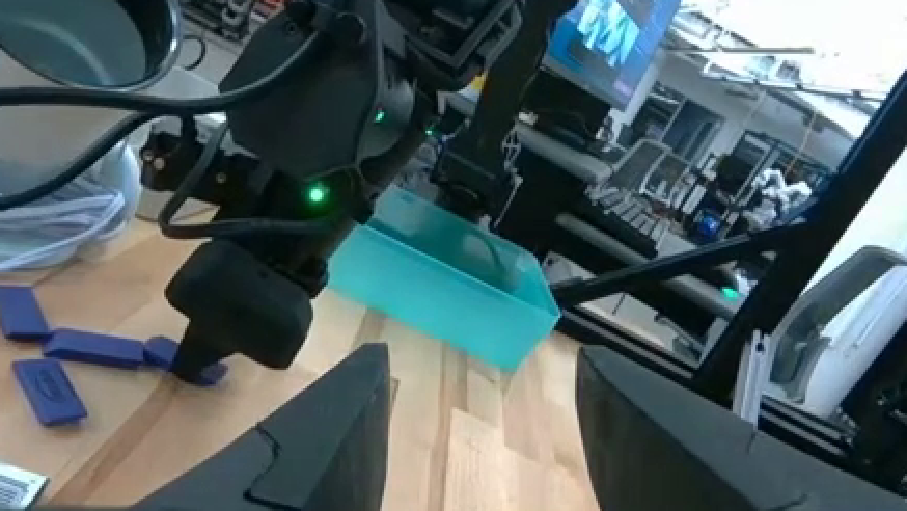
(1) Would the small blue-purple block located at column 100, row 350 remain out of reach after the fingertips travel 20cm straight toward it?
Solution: Yes
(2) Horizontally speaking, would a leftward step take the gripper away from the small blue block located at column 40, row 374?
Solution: No
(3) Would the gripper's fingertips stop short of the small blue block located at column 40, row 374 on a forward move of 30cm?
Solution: No
